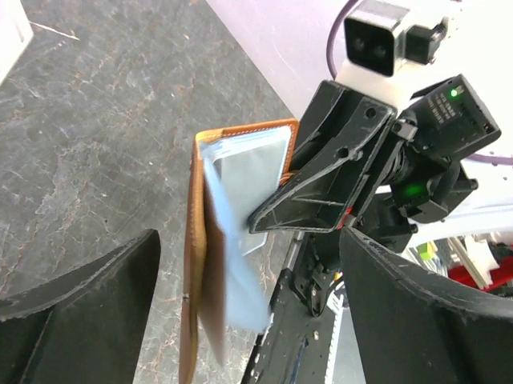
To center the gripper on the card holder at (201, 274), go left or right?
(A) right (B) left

B

